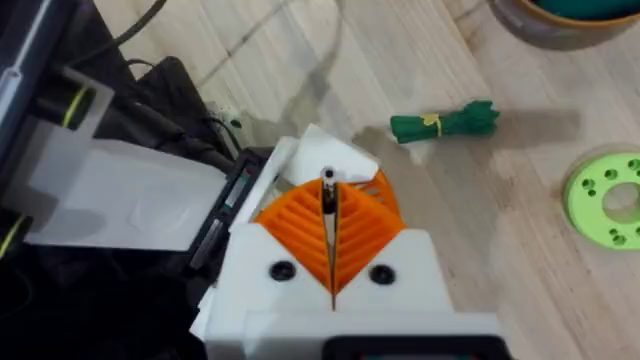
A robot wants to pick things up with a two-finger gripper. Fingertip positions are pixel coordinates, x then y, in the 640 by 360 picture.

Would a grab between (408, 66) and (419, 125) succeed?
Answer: No

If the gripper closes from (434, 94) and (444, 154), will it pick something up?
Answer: Yes

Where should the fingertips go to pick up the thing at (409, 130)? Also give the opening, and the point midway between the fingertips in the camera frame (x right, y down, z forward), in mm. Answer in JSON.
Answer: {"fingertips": [[439, 102], [445, 146]], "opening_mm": 44, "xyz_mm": [118, -50, 369]}

